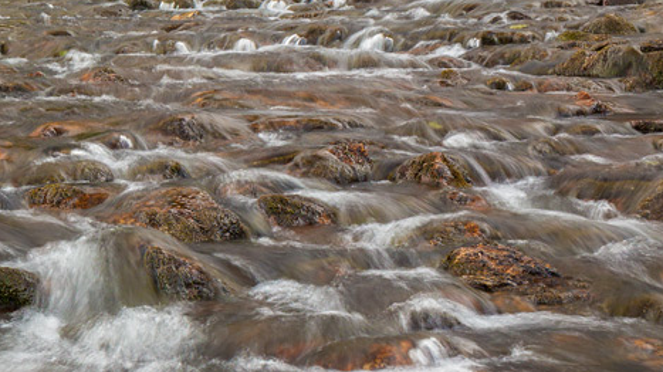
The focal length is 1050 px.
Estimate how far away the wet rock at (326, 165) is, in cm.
460.5
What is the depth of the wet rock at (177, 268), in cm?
340.8
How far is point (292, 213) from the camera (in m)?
4.078
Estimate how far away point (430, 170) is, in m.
4.527
